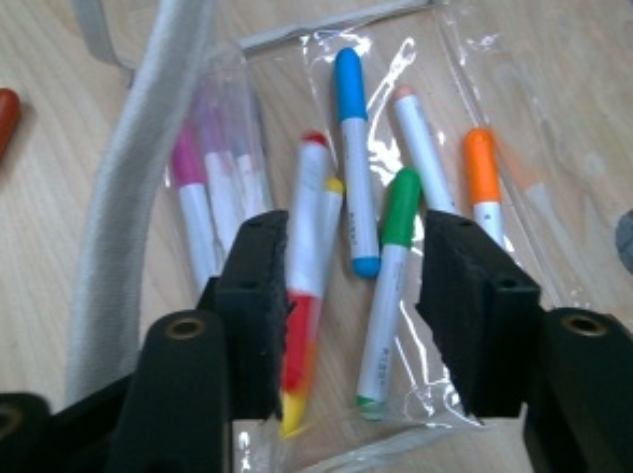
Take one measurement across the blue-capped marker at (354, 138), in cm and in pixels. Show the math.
True span ~ 13.3 cm
Edges: (346, 48), (367, 275)
Span in pixels = sqrt((367 - 346)**2 + (275 - 48)**2) = 228 px
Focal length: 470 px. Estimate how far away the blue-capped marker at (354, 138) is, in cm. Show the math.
Distance = focal length * true span / span in pixels = 470 * 13.3 / 228 = 27.4 cm
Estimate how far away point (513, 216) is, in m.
0.28
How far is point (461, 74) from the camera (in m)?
0.30
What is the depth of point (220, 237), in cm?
24.6
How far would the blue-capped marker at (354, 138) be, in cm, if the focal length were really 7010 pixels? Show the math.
Distance = focal length * true span / span in pixels = 7010 * 13.3 / 228 = 408.9 cm
